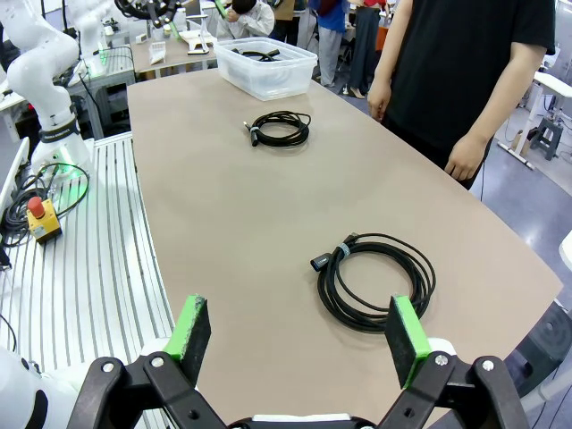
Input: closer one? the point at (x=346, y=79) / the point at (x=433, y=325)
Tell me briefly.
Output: The point at (x=433, y=325), it seems.
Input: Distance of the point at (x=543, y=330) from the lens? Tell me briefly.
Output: About 84.5 cm from the camera.
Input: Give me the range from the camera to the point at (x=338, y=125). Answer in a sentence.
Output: I'd estimate 76.8 cm.
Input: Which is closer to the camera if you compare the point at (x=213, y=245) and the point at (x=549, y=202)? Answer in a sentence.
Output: The point at (x=213, y=245) is nearer.
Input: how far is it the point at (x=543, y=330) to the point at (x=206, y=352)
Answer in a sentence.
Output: My estimate is 115.2 cm.
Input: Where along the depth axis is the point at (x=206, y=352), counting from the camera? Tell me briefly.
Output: Around 34.4 cm.
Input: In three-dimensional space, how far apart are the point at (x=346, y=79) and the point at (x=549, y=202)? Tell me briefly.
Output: Just about 269.6 cm.
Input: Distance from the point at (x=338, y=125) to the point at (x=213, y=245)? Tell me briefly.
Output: About 47.0 cm, straight-line.
